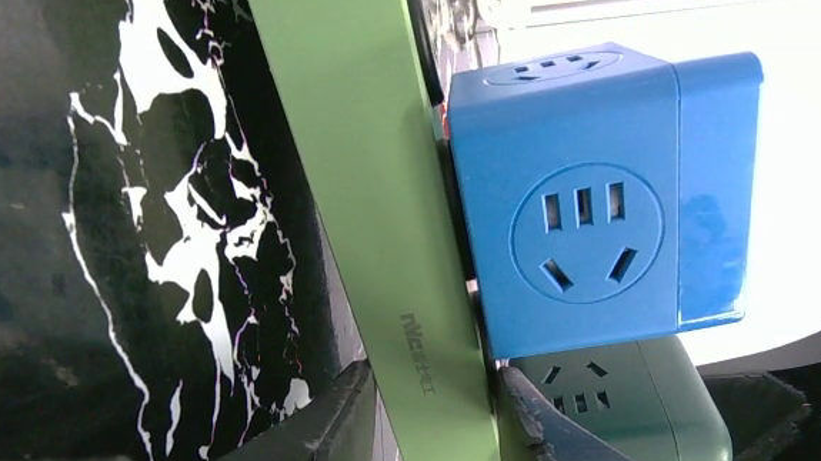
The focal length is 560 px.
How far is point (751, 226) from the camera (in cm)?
11.4
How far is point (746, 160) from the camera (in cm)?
10.6
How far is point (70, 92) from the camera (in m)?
0.076
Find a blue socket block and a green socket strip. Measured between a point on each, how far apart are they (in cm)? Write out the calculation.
Blue socket block: pixel (603, 156), depth ≈ 10.6 cm
Green socket strip: pixel (333, 23), depth ≈ 10.1 cm
Gap in the image plane ≈ 5.5 cm
Depth gap = 10.6 − 10.1 = 0.5 cm
Total distance = √(gap in the image plane² + depth gap²) = √(5.5² + 0.5²) = 5.5 cm
